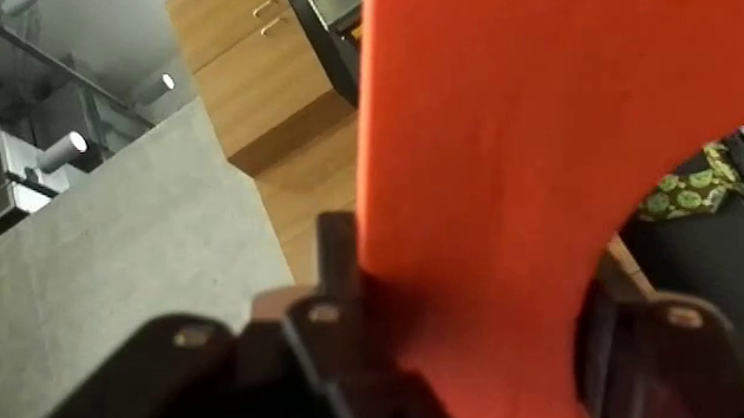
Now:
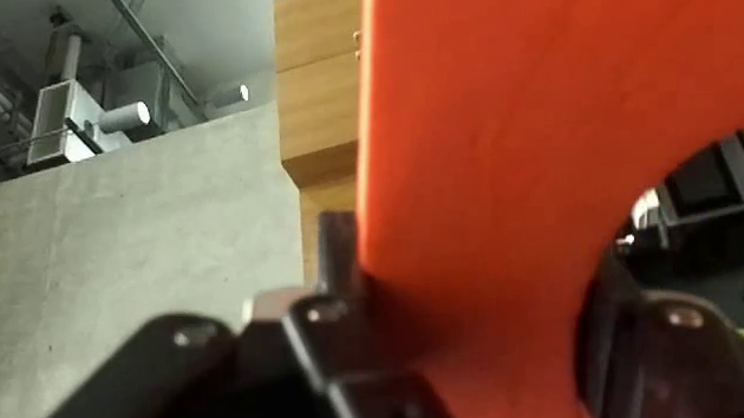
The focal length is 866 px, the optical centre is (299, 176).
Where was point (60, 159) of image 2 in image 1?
[16, 213]
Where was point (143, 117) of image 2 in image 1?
[80, 145]
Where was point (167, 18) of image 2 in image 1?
[67, 35]
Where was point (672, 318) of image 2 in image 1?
on the gripper
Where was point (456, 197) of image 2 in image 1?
moved
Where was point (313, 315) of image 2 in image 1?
on the gripper
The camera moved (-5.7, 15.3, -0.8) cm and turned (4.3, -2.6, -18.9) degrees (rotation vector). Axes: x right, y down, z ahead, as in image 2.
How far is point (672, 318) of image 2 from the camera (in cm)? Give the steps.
Match in image 1: it moves with the camera, so can't triangulate
Depth by eye ≈ 12.6 cm
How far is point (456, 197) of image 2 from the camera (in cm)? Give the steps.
Match in image 1: it moved, so can't triangulate
Depth by eye ≈ 12.7 cm
